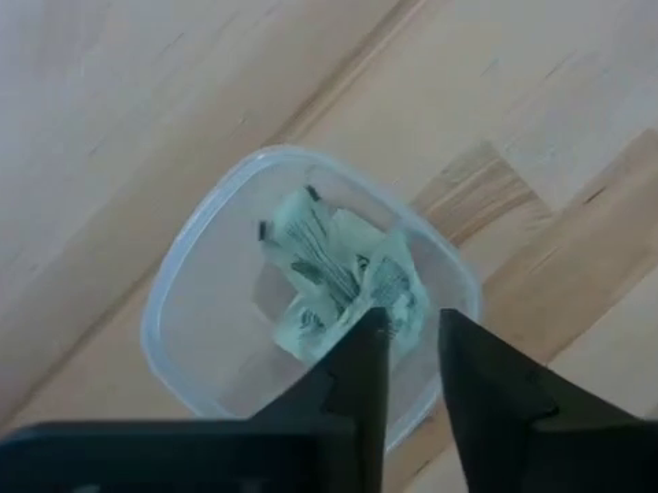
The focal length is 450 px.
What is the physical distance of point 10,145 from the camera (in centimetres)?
19.2

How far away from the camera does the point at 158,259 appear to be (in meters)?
0.189

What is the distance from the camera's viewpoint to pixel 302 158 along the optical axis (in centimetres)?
17.6

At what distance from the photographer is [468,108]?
165 mm

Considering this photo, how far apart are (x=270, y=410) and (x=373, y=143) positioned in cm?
12.9

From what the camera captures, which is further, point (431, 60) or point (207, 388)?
point (207, 388)

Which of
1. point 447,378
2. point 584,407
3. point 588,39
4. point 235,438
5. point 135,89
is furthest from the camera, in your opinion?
point 135,89

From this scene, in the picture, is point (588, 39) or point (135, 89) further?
point (135, 89)

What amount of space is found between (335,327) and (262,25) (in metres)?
0.117

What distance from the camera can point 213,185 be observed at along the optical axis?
18.2 centimetres

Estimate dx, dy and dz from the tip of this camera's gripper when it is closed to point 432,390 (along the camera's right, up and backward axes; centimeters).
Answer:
(2.1, -3.9, -6.8)

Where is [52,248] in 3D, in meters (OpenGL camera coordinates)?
(-0.113, -0.001, -0.194)

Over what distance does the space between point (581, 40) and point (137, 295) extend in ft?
0.662

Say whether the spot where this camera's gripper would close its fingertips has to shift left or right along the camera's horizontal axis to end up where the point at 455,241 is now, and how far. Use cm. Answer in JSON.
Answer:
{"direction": "right", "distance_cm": 2.9}

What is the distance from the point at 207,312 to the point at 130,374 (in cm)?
4.6

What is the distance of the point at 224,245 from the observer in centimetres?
18.1

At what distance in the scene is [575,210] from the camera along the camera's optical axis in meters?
0.164

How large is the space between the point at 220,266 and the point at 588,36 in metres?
0.167

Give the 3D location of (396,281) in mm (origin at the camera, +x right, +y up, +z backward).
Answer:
(22, -12, -144)

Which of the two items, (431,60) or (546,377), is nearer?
(546,377)

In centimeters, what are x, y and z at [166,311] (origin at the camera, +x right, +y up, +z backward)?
(-6.6, -2.7, -19.0)

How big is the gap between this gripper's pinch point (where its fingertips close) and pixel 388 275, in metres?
0.039

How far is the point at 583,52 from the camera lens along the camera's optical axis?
157 millimetres

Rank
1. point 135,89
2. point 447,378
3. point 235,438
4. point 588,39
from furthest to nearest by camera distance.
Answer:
point 135,89, point 588,39, point 447,378, point 235,438

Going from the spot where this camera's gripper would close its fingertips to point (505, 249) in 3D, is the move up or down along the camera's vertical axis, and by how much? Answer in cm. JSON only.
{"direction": "up", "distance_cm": 1.9}

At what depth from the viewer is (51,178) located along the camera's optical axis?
0.191m

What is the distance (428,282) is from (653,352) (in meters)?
0.096
